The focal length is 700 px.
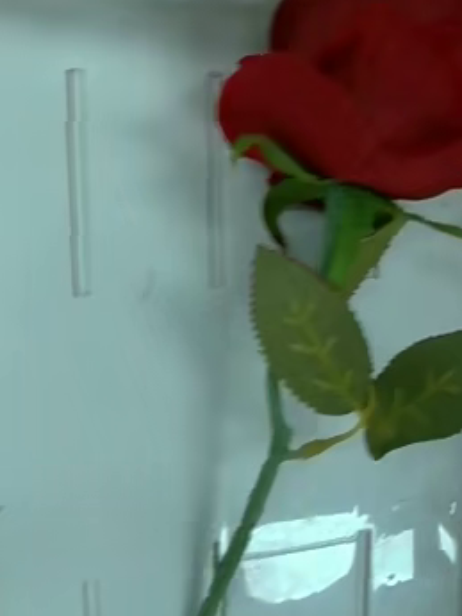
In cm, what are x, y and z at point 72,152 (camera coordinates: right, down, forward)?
(-5.1, -5.0, 22.3)

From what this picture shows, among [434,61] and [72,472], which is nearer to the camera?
[434,61]

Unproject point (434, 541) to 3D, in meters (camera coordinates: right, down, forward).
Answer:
(0.084, 0.095, 0.299)

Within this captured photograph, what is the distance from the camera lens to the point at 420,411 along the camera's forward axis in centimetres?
21.8

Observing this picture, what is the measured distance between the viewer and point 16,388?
0.773ft

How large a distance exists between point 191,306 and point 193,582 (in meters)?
0.106

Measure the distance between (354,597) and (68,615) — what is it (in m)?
0.113

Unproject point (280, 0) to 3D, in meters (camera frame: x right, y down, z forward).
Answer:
(0.016, -0.096, 0.210)

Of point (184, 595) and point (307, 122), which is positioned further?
point (184, 595)

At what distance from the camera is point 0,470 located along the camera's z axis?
24.1 cm

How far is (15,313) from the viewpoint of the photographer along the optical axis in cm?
23.0

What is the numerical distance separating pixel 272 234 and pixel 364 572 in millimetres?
145

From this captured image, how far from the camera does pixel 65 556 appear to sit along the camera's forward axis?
0.254 meters

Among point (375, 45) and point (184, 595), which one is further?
point (184, 595)

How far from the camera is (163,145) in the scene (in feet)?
0.758

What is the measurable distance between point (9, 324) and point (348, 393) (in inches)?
4.37

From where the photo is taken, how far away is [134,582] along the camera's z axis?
10.40 inches

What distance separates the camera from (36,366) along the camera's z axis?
236mm

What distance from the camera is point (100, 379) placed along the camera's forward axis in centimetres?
24.3

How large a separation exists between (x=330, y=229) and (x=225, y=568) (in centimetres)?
13.1
